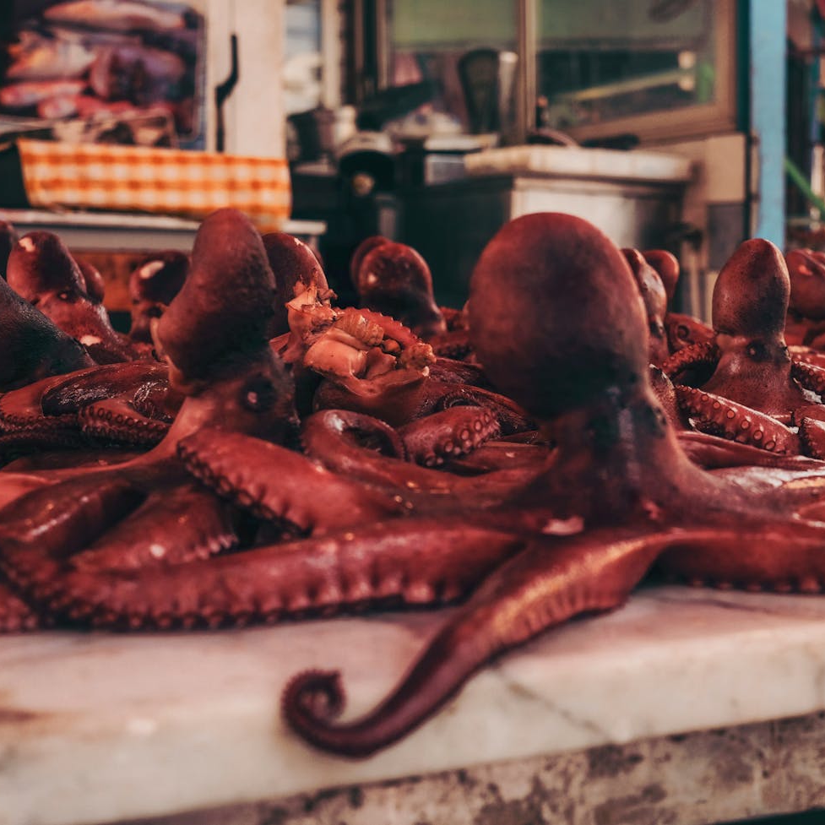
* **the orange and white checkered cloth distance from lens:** 270.6 cm.
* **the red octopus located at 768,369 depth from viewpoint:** 113.8 cm.
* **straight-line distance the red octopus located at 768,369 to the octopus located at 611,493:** 33.1 cm.
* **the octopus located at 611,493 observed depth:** 83.1 cm.
